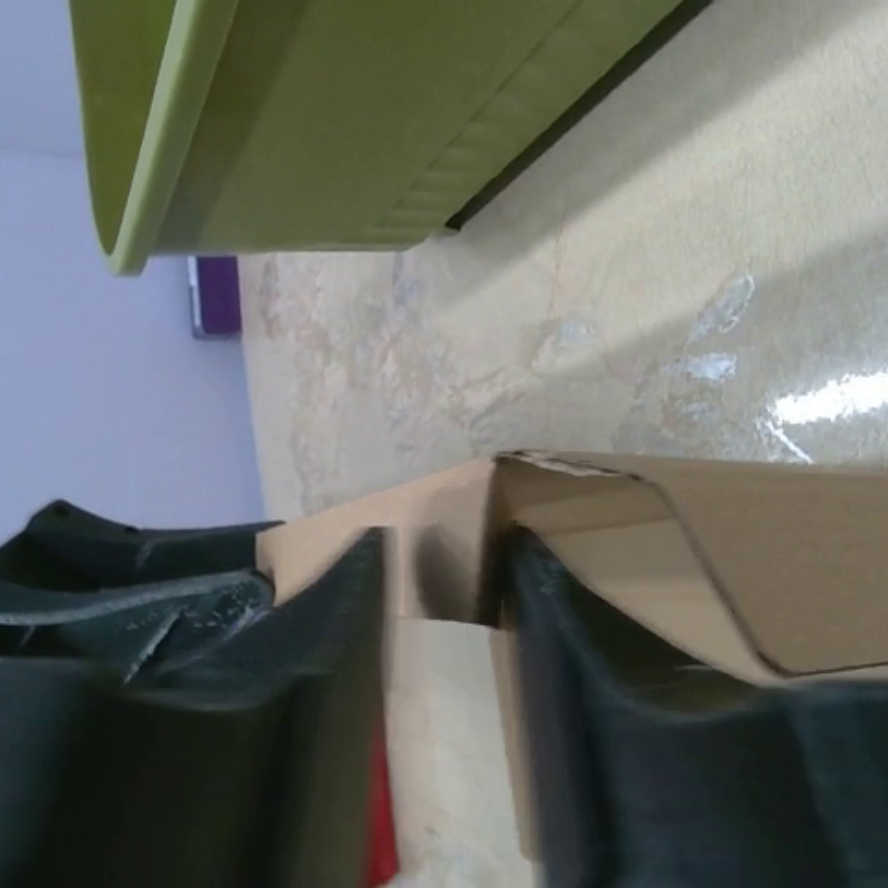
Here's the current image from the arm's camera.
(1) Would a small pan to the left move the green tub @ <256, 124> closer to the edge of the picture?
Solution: no
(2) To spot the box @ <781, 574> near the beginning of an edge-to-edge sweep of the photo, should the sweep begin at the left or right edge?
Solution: right
